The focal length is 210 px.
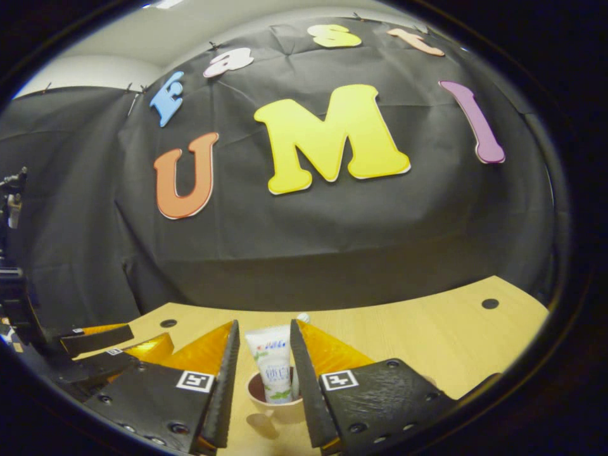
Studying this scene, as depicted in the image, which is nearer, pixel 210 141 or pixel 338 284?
pixel 338 284

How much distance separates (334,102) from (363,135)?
14.1 cm

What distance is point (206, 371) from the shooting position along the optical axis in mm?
62

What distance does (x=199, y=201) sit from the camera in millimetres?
568

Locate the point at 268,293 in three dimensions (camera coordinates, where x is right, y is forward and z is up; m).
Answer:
(-0.090, 0.516, -0.201)

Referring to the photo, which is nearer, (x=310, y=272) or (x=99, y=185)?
(x=310, y=272)

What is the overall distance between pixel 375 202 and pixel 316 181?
152 millimetres

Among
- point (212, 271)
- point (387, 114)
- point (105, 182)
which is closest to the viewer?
point (387, 114)

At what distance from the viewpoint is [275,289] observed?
514 mm

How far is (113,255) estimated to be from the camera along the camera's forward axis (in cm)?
63.1

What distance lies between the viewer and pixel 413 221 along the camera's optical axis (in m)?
0.423

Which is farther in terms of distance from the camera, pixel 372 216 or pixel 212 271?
pixel 212 271

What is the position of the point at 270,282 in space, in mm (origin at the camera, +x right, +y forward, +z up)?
(-84, 514, -164)

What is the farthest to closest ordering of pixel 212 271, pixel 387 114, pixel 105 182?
pixel 105 182
pixel 212 271
pixel 387 114

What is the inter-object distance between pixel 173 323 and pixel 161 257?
0.307 metres

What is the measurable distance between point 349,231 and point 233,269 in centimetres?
33.2

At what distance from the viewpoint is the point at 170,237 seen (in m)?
0.601

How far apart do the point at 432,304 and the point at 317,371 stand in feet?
1.604

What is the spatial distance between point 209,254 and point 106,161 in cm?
86.5

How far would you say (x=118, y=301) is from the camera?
59.7 centimetres

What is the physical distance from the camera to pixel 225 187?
54.7 cm

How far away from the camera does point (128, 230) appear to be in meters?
0.664

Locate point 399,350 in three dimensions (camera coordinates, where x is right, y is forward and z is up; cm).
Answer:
(19.2, 27.6, -24.7)
